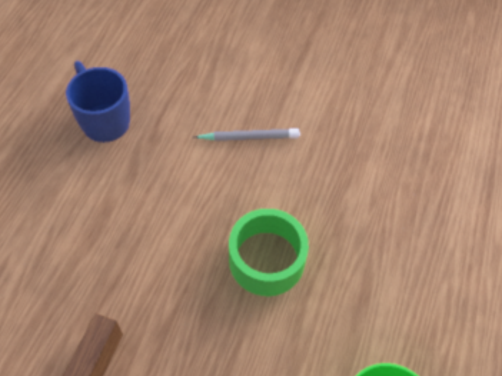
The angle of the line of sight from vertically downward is 31°.
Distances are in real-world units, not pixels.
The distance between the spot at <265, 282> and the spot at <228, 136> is 9 inches.
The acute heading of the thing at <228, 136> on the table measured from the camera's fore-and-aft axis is 84°.
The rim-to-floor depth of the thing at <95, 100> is 3 inches.
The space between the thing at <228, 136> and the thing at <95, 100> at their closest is 4 inches.
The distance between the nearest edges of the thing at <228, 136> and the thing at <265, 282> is 5 inches.
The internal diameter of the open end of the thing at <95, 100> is 3 inches.
